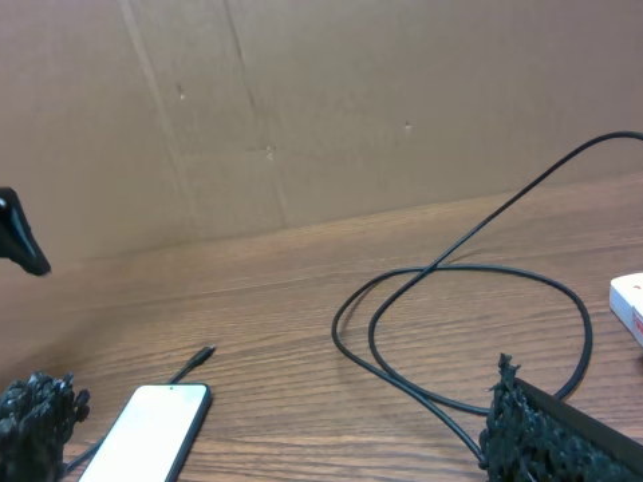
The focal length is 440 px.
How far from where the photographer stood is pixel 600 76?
527mm

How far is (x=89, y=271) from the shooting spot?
0.691m

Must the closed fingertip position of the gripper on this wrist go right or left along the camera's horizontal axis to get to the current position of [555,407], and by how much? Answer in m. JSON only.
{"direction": "right", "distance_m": 0.050}

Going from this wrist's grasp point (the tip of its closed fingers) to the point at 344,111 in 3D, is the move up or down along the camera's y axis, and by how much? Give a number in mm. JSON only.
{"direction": "up", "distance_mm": 205}

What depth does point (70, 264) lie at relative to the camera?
737 mm

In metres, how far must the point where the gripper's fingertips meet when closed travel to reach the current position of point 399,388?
0.263

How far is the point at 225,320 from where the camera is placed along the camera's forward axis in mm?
471

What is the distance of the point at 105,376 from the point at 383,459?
29.8 cm

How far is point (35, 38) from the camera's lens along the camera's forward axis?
579 mm

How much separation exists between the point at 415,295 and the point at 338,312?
78 millimetres

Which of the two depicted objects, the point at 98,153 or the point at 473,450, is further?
the point at 98,153

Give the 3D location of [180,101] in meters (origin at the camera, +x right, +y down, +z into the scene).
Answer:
(-0.200, -0.198, 0.597)

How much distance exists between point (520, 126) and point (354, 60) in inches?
8.76

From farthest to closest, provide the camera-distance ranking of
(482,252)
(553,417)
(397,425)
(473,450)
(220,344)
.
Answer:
(482,252) → (220,344) → (397,425) → (473,450) → (553,417)

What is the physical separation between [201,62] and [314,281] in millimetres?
333

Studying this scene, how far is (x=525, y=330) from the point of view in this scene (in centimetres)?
36.5

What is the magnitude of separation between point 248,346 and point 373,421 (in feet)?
0.508

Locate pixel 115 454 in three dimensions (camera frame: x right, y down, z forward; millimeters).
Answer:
(-157, 164, 318)

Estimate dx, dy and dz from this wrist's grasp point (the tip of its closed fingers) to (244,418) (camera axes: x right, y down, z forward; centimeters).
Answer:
(-5.3, 10.7, 24.7)

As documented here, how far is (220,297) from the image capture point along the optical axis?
1.700 ft

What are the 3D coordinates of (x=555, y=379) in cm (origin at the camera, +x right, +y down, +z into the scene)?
(16.2, 9.6, 31.5)

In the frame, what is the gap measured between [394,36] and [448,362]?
38.8 centimetres

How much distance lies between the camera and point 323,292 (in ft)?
1.567

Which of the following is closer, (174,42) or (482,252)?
(482,252)

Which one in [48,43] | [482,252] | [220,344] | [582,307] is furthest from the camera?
[48,43]

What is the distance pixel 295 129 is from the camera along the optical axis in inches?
23.52

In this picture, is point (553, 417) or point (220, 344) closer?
point (553, 417)
